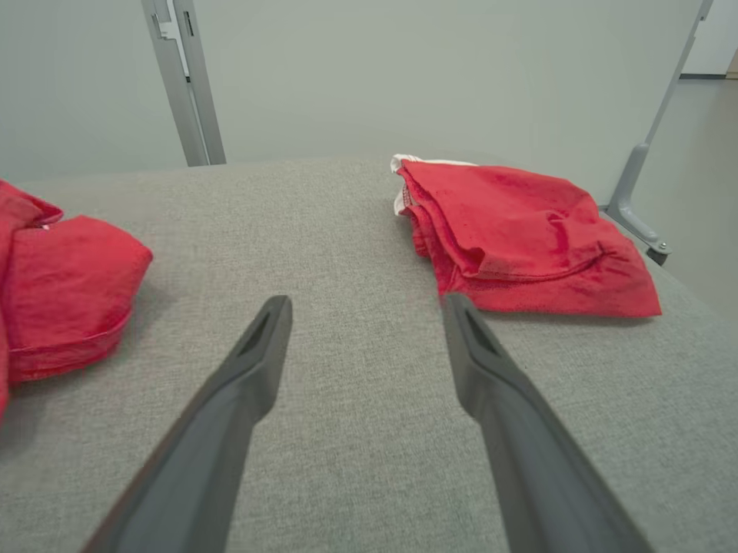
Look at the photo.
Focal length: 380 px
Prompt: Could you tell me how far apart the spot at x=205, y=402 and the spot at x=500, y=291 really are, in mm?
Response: About 199 millimetres apart.

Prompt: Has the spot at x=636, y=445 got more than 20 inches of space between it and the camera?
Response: no

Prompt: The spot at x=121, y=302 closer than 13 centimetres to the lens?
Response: no

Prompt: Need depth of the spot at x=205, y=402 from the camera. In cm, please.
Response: Depth: 7.1 centimetres.

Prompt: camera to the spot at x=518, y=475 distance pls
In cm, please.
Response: Maybe 6.7 centimetres.

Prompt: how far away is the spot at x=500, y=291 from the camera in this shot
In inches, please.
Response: Somewhere near 9.3 inches.

